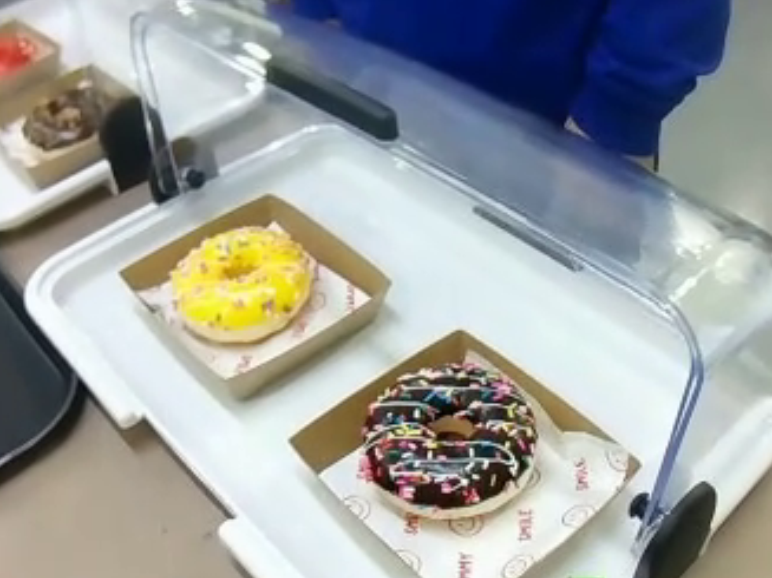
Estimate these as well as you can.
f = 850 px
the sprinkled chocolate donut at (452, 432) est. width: 0.091 m
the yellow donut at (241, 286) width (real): 0.091 m
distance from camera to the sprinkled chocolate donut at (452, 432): 0.443 m
